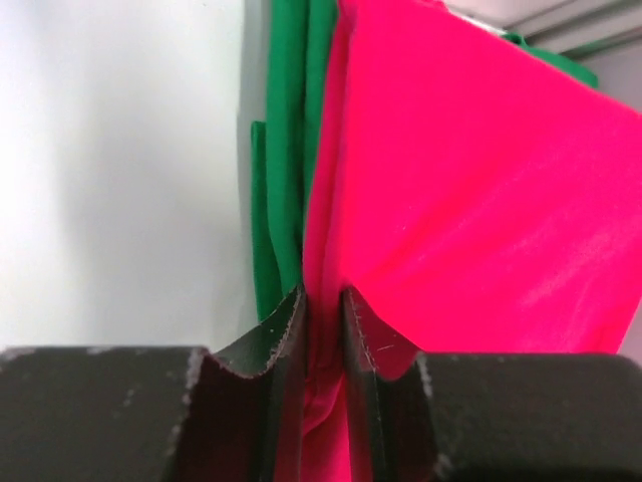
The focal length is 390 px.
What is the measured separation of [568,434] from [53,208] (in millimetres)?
132

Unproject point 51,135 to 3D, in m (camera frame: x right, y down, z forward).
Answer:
(-0.079, -0.031, 0.112)

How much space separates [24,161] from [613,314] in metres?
0.360

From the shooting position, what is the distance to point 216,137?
0.142 meters

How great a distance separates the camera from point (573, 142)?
0.779ft

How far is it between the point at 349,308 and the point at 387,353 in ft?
0.124

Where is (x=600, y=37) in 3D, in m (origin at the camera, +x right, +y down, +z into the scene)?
(0.180, -0.135, 0.254)

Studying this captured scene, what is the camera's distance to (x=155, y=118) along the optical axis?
12.7 centimetres

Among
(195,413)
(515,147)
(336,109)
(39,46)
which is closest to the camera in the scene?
(195,413)

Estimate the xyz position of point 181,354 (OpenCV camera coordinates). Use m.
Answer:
(-0.013, 0.010, 0.035)

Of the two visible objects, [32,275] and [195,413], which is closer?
[195,413]

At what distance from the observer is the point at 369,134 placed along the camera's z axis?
0.537 ft

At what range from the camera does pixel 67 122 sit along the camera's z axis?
11.3 cm

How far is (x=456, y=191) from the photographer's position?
199 mm

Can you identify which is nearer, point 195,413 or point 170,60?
point 195,413

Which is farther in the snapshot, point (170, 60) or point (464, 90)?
point (464, 90)

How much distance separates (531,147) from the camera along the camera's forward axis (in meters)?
0.223

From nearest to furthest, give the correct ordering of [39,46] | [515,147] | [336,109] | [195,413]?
[195,413] < [39,46] < [336,109] < [515,147]

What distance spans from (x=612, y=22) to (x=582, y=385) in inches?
11.89

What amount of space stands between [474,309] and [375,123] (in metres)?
0.116

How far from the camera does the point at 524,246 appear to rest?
9.10 inches

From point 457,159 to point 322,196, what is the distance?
0.087 m

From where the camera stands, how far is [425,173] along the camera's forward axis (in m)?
0.188
